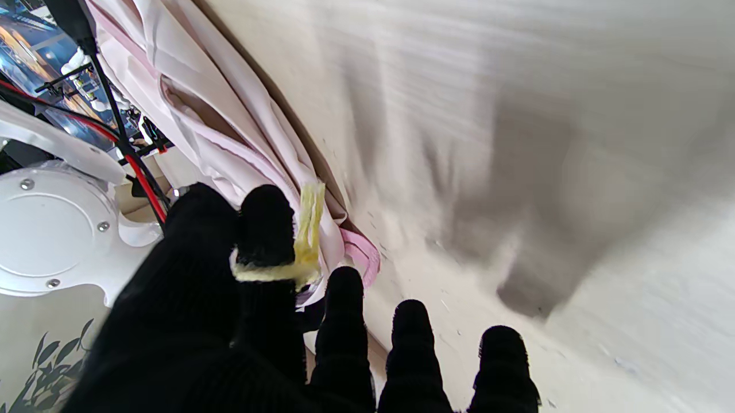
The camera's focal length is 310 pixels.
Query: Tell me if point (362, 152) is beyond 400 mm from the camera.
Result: No
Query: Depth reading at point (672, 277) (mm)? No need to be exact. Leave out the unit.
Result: 85
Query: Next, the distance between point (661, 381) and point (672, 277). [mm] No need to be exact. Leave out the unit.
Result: 52
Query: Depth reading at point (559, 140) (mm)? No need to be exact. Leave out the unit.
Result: 87
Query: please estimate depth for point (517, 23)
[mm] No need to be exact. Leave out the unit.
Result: 78
